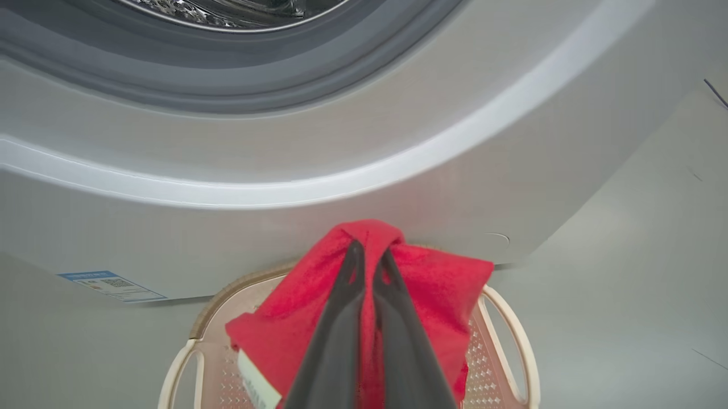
Along the camera's viewing axis, pixel (x=568, y=38) is 4.5 inches out.
Of pixel (x=578, y=36) and pixel (x=540, y=318), the camera is closer to pixel (x=578, y=36).
In the real scene, pixel (x=615, y=52) and pixel (x=325, y=86) are separated by 5.1 inches, point to point.
In this image, the depth of pixel (x=282, y=252) is roughly 9.7 inches.
Measured from the camera, pixel (x=325, y=86) is 5.6 inches away.
Along the camera's viewing axis, pixel (x=464, y=150) is 6.4 inches out.
Pixel (x=615, y=52) is at a depth of 4.4 inches.
The direct distance between pixel (x=464, y=150) and pixel (x=282, y=252) works out to 6.7 inches.
